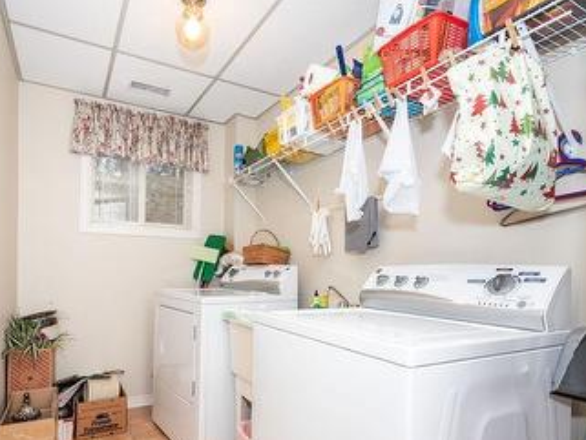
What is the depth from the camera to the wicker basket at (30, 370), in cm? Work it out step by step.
Edges: (5, 370), (54, 370)
True span across the line of sight ≈ 31.3 cm
Span in pixels = 54 − 5 = 49 px
Focal length ≈ 370 px
Distance = focal length × true span ÷ span in pixels = 370 × 31.3 ÷ 49 = 236.3 cm
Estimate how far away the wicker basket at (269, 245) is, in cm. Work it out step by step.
Edges: (241, 251), (290, 251)
True span across the line of sight ≈ 35.8 cm
Span in pixels = 290 − 241 = 49 px
Distance = focal length × true span ÷ span in pixels = 370 × 35.8 ÷ 49 = 270.3 cm
